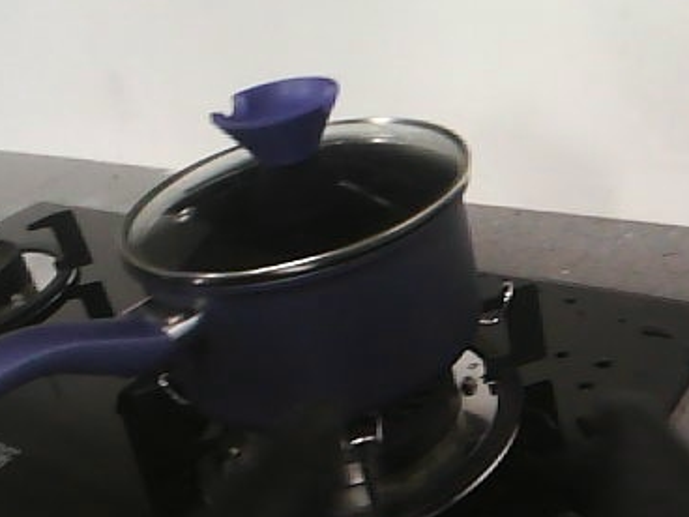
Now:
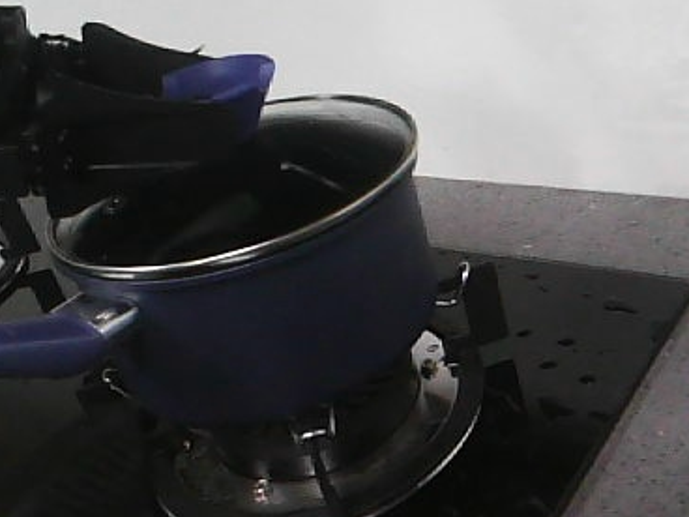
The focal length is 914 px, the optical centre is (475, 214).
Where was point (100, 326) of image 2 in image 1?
[167, 329]
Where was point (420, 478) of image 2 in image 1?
[460, 490]
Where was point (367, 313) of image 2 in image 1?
[416, 326]
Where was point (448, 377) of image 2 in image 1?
[487, 395]
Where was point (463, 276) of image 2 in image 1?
[506, 296]
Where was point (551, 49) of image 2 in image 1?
[593, 81]
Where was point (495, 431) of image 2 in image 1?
[533, 448]
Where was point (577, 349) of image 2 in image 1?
[614, 371]
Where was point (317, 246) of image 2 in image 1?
[373, 259]
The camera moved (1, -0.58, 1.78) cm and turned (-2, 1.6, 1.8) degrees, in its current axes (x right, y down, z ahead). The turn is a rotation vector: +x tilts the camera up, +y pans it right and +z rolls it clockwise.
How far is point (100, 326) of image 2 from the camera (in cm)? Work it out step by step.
Same point in image 1: (167, 329)
Lens distortion: small
With the camera's turn undone = (167, 329) rotated by (2, -1.6, -1.8) degrees = (143, 308)
Parallax in x = 143 - 100 = 43 px
Pixels from centre = 143 - 475 = -332 px
Depth = (focal length · move right - pixels from centre · move ahead) / parallax = (914 · 1 - (-332) · 1.78) / 43 = (914 - (-590.96)) / 43 = 1504.96 / 43 = 35.0 cm
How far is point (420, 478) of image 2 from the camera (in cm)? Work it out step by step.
Same point in image 1: (460, 490)
Lens distortion: small
With the camera's turn undone = (460, 490) rotated by (2, -1.6, -1.8) degrees = (443, 456)
Parallax in x = 443 - 420 = 23 px
Pixels from centre = 443 - 475 = -32 px
Depth = (focal length · move right - pixels from centre · move ahead) / parallax = (914 · 1 - (-32) · 1.78) / 23 = (914 - (-56.96)) / 23 = 970.96 / 23 = 42.2 cm
